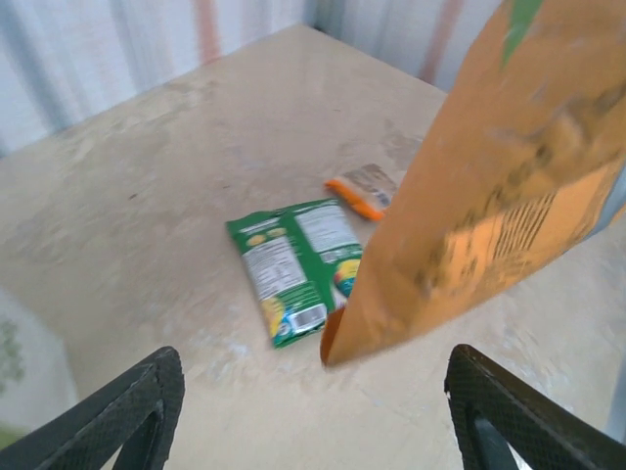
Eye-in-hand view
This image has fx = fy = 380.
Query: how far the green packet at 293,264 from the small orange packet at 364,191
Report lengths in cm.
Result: Approximately 14 centimetres.
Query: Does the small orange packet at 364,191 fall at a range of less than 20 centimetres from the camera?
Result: no
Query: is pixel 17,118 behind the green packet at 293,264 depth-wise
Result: yes
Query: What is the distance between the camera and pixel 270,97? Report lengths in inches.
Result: The depth is 24 inches.
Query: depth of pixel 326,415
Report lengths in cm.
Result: 33 centimetres from the camera.
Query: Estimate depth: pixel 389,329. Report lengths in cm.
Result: Its depth is about 9 centimetres.
